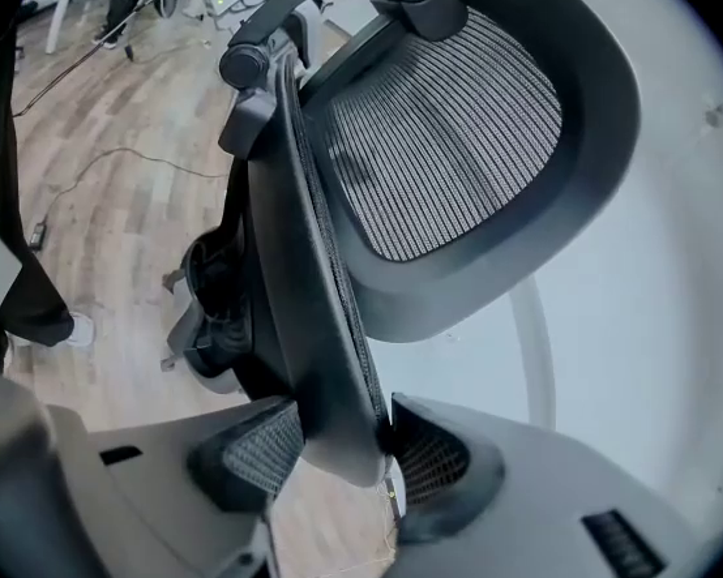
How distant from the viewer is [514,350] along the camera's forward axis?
1016 millimetres

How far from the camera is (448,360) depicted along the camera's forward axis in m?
1.206

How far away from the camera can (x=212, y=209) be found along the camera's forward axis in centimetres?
92.0

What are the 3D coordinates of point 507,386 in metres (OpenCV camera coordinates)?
(0.923, 0.604, 1.013)

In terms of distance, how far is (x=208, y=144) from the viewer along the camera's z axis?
0.952m

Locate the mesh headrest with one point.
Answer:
(453, 132)

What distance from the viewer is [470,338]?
115.2cm

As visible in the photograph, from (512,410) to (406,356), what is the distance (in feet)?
2.631

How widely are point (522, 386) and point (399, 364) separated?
2.726 feet

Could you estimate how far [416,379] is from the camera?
129.5cm

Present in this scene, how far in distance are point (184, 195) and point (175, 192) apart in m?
0.054

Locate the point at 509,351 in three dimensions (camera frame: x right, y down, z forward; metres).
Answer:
(0.914, 0.376, 1.031)

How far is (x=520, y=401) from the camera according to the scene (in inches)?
37.72

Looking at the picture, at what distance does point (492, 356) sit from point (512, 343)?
0.473 ft

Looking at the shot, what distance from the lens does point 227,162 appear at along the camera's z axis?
3.483 ft
